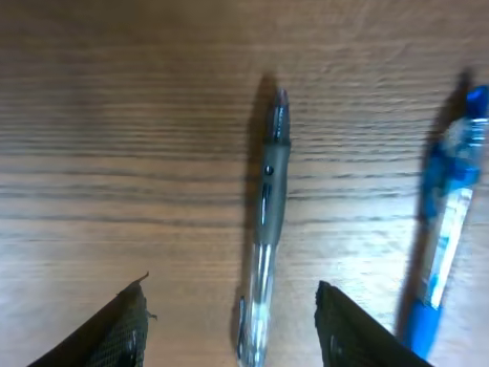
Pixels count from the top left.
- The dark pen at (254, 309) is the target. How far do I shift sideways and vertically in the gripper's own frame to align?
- 0.4 inches right; 1.8 inches down
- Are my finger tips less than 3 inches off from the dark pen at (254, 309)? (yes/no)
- Yes
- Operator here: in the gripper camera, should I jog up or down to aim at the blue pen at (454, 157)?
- Up
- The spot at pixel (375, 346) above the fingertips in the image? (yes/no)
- No
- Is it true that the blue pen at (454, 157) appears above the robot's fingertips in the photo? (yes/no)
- Yes
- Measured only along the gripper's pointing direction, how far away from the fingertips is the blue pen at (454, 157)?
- 1.7 inches
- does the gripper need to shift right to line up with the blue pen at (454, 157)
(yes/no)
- Yes
